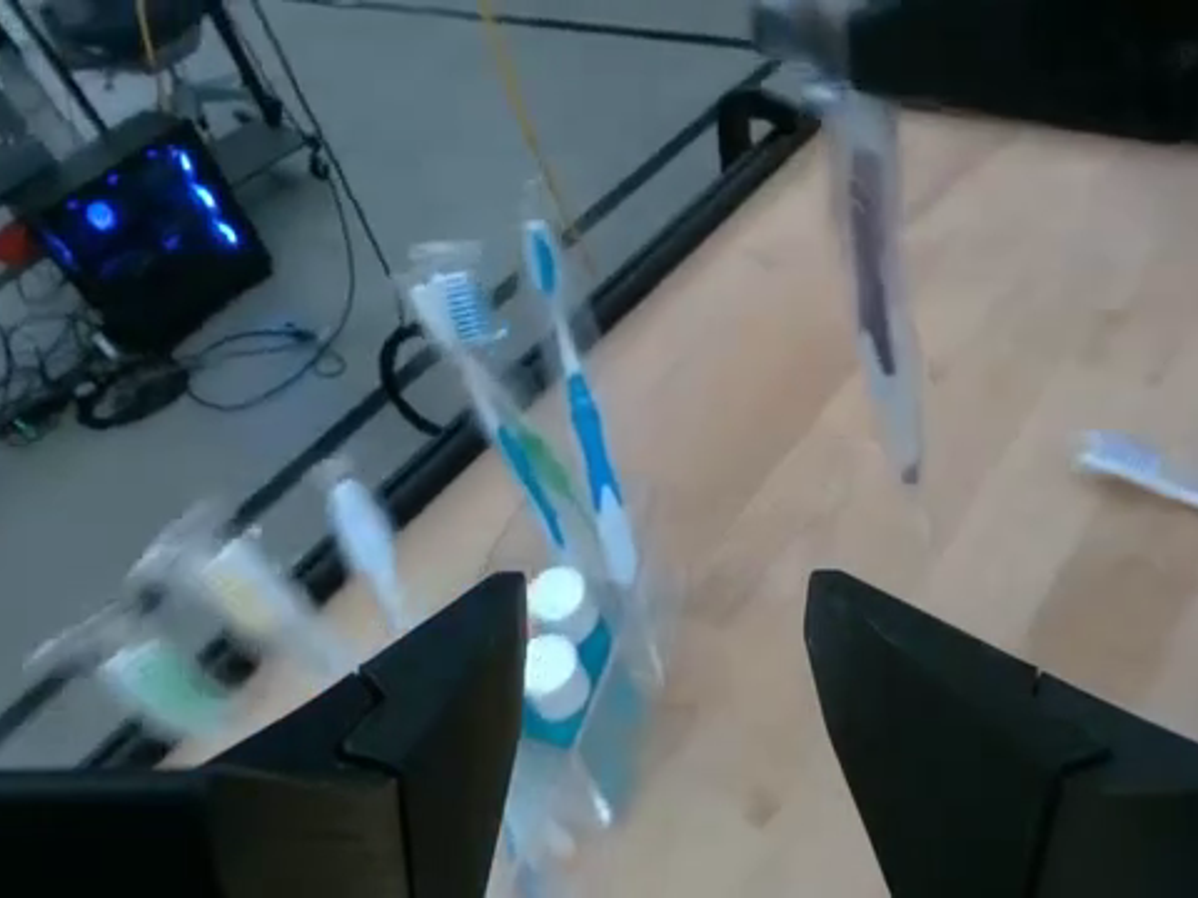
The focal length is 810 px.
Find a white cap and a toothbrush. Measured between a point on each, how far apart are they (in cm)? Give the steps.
White cap: at (557, 677), depth ≈ 27.3 cm
Toothbrush: at (545, 270), depth ≈ 29.4 cm
Offset across the image ≈ 14.2 cm
Depth offset = 29.4 − 27.3 = 2.1 cm
Distance = √(offset across the image² + depth offset²) = √(14.2² + 2.1²) = 14.4 cm
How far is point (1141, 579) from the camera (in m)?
0.347
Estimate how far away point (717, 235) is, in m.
0.583
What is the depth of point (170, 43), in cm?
272.1
